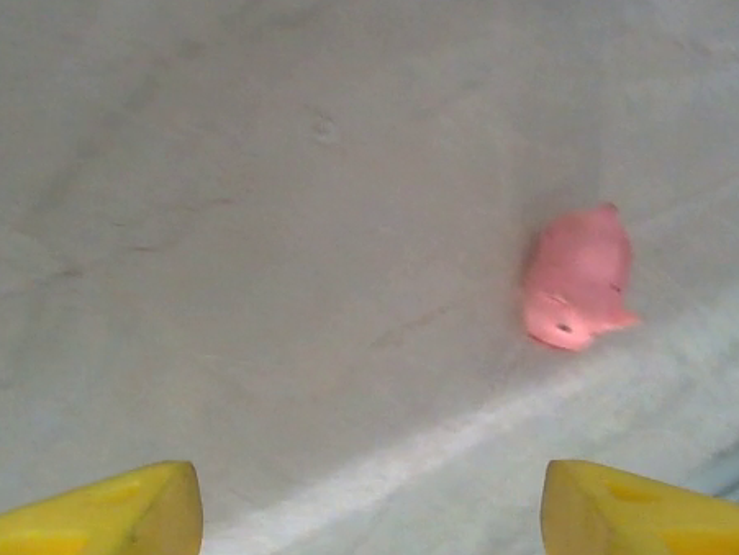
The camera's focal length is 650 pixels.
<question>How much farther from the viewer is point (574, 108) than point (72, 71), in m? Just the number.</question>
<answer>0.037</answer>
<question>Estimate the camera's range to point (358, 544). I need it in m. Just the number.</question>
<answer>0.212</answer>
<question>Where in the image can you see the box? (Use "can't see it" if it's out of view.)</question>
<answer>can't see it</answer>
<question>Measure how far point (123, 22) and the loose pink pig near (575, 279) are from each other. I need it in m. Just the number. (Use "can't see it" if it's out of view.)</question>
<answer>0.160</answer>
